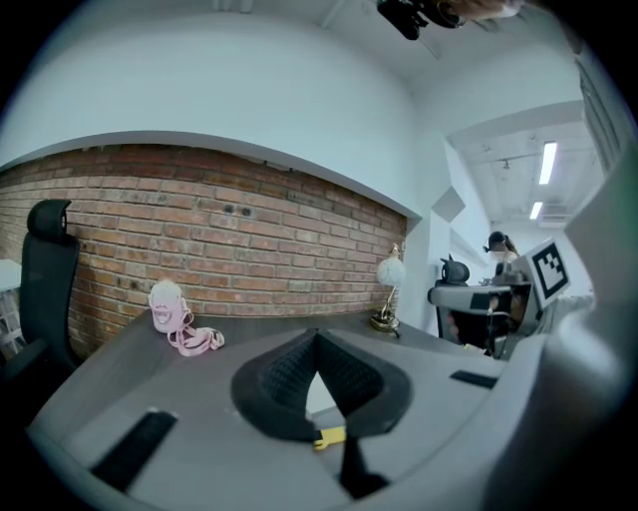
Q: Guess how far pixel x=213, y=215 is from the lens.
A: 51.4 centimetres
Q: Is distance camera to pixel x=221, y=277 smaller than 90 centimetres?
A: yes
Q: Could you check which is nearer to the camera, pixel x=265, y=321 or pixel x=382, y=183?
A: pixel x=265, y=321
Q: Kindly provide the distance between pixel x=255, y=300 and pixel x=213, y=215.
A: 39.2 centimetres
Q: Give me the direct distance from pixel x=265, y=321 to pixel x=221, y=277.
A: 25.4 centimetres
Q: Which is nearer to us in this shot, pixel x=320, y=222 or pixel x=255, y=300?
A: pixel x=255, y=300
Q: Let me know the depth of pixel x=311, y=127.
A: 53.0 centimetres
